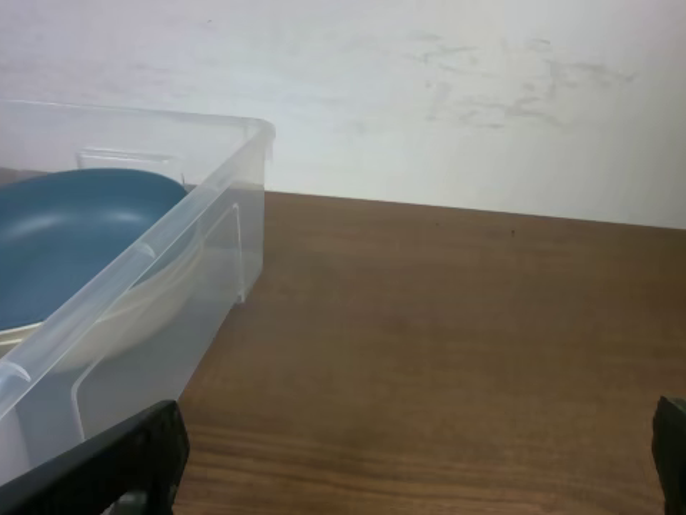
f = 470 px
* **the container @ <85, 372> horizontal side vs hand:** Left
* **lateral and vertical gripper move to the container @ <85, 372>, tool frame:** Left by 13.6 cm and down by 5.3 cm
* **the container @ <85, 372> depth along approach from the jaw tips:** 8.2 cm
